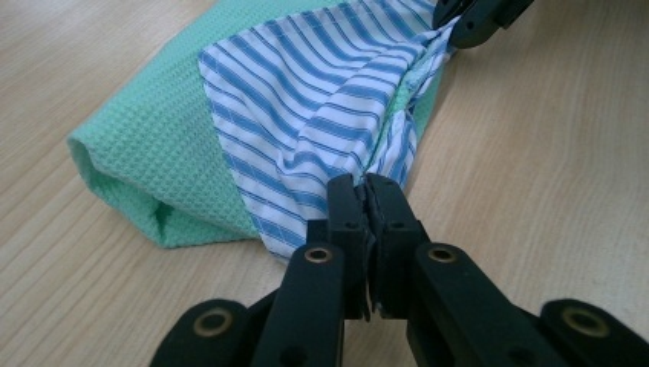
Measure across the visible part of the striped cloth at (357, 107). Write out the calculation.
True size ≈ 9.1 cm
Edge pixels: (226, 160), (432, 78)
Size in the image = sqrt((432 - 226)^2 + (160 - 78)^2) = 222 px
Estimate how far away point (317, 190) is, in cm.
10.8
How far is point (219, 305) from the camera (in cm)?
6.2
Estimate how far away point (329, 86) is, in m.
0.150
